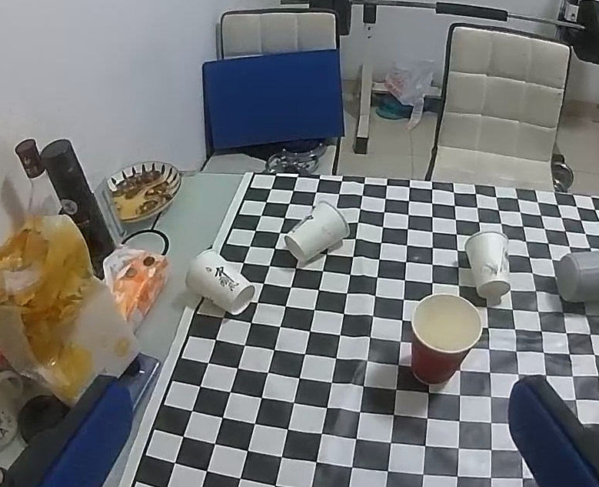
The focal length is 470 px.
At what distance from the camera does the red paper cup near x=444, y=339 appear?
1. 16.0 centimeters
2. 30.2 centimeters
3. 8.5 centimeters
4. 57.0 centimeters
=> 4. 57.0 centimeters
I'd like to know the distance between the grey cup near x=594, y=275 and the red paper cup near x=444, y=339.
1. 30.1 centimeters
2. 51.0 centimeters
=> 1. 30.1 centimeters
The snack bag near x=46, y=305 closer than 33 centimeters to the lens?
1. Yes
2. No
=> 2. No
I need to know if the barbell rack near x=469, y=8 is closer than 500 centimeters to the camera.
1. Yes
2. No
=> 1. Yes
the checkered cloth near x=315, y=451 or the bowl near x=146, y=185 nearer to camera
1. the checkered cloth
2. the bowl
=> 1. the checkered cloth
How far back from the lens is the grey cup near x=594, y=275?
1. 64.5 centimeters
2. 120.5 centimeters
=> 1. 64.5 centimeters
